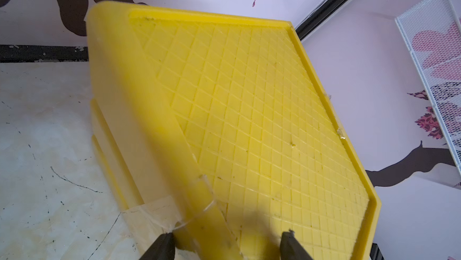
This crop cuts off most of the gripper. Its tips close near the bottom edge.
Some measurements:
**Question:** Gripper needs to go left or right to reach the chest at pixel 255,101?
**Answer:** right

**Question:** Camera frame question: should the TCP go up or down to point at the chest at pixel 255,101?
**Answer:** up

**Question:** Measured only along the gripper's pointing direction, how far away from the fingertips is the chest at pixel 255,101? Give it in inches.
**Answer:** 2.1

